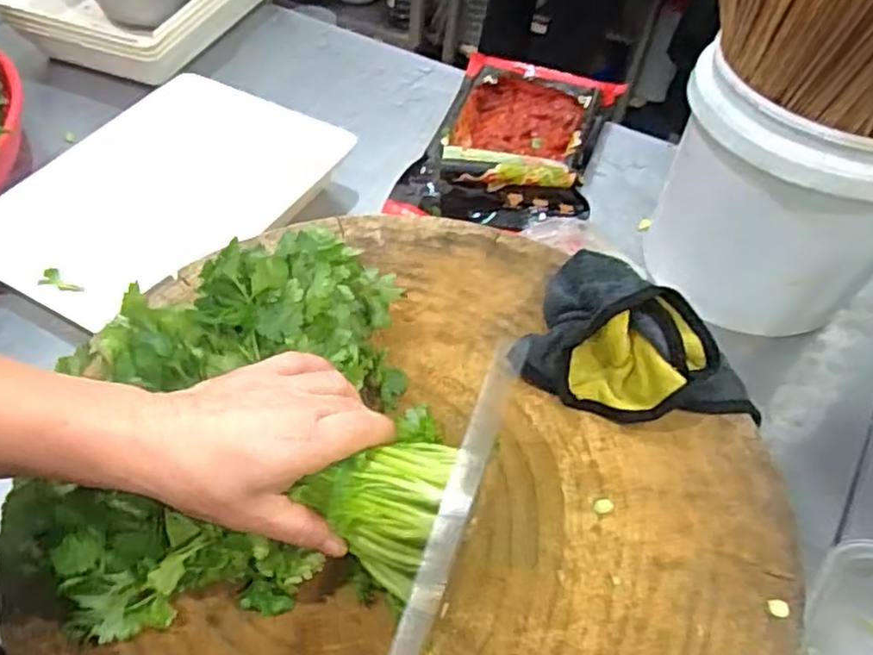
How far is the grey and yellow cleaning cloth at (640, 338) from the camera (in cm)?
42.9
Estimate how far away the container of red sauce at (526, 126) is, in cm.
73.7
